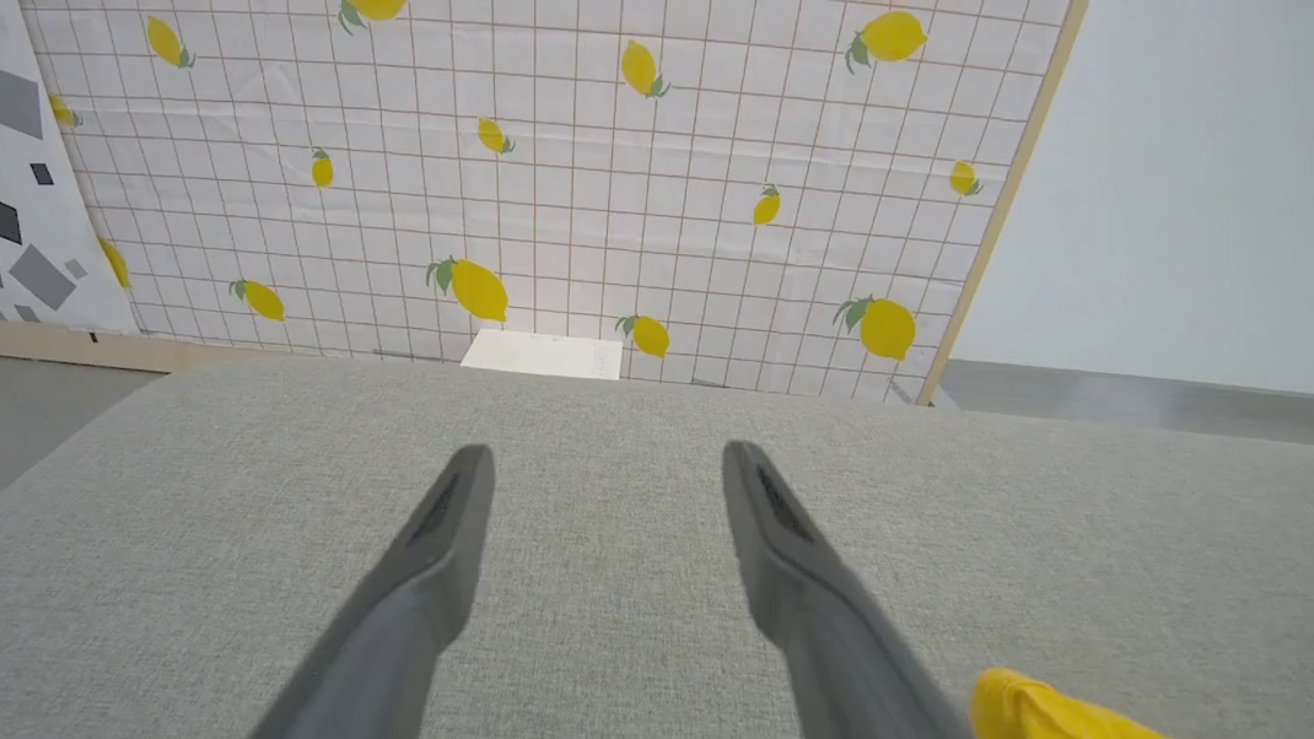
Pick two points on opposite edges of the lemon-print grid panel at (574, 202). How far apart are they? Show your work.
Actual span ≈ 129.1 cm
Edges: (86, 202), (1010, 202)
Span in the image = 1010 − 86 = 924 px
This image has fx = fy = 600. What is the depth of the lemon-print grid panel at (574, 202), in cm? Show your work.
Depth = focal length × actual span / span in the image = 600 × 129.1 / 924 = 83.8 cm
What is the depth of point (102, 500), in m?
0.281
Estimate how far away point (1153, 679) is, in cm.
21.0
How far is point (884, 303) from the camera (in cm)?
83.9
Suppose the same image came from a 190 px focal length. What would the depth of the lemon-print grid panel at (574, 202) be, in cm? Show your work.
Depth = focal length × actual span / span in the image = 190 × 129.1 / 924 = 26.5 cm
